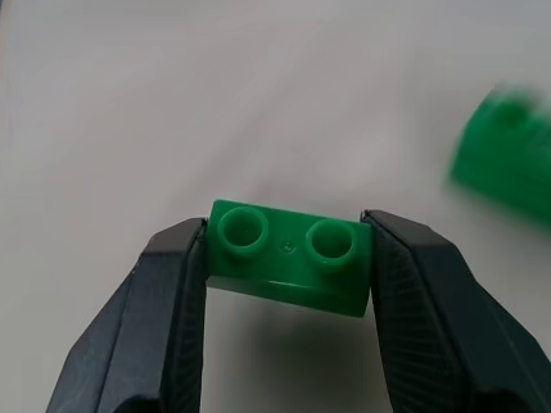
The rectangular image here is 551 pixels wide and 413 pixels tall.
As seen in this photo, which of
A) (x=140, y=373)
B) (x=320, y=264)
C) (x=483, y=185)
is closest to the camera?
(x=140, y=373)

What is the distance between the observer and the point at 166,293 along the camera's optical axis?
0.070 meters

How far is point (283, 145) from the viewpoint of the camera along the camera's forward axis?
0.442 feet

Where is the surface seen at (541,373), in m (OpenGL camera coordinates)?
(0.032, -0.020, -0.062)

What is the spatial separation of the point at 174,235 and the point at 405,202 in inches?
2.36

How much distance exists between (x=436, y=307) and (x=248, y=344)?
4.6 cm

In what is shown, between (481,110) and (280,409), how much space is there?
76 mm

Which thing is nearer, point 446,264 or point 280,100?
point 446,264

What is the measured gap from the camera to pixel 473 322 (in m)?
0.065

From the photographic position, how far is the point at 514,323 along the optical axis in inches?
2.63

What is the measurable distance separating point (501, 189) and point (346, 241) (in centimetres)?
4.7

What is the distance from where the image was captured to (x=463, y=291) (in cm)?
6.9

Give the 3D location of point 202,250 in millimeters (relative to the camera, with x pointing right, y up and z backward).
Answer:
(-13, -8, -88)

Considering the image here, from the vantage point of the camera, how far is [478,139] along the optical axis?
0.113 metres

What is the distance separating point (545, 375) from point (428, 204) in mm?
62

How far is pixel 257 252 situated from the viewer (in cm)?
9.3

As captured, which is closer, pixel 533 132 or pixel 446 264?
pixel 446 264

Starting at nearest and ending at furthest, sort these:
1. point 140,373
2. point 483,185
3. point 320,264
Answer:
point 140,373 → point 320,264 → point 483,185

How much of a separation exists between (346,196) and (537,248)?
4.3 centimetres

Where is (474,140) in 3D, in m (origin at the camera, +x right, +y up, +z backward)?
(0.045, 0.015, -0.114)

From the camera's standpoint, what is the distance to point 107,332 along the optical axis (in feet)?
0.216

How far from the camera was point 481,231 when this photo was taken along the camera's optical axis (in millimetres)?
116

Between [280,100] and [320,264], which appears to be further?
[280,100]
